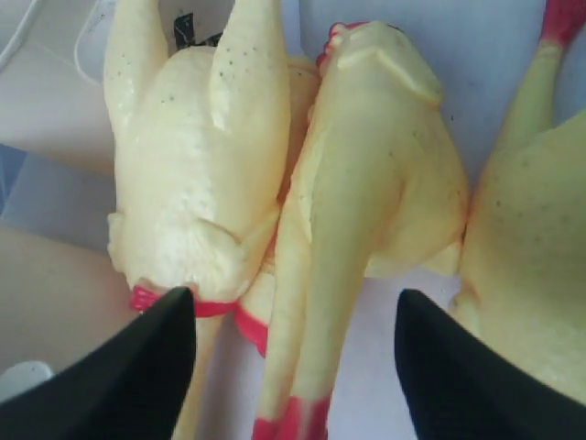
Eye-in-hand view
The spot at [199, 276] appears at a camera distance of 20 centimetres.
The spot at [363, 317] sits 23 centimetres from the camera.
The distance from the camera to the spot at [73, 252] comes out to 22 centimetres.
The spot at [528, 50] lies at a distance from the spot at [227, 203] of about 17 centimetres.
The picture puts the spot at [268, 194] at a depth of 21 centimetres.
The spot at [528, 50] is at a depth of 23 centimetres.
